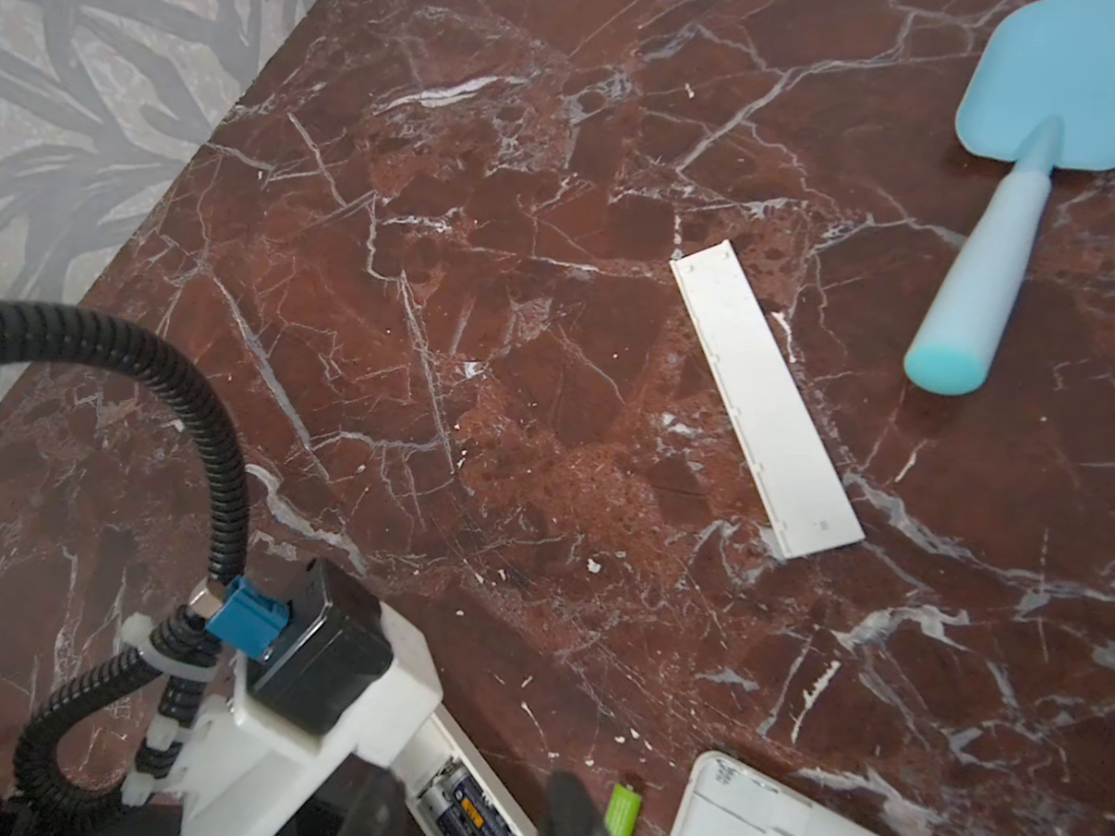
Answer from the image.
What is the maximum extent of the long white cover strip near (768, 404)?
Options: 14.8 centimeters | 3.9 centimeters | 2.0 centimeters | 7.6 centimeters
14.8 centimeters
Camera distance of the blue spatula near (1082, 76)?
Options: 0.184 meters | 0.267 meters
0.267 meters
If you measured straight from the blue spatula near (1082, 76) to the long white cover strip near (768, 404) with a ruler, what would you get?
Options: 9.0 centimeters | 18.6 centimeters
18.6 centimeters
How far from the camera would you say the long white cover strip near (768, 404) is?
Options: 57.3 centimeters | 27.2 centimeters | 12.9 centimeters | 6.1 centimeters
27.2 centimeters
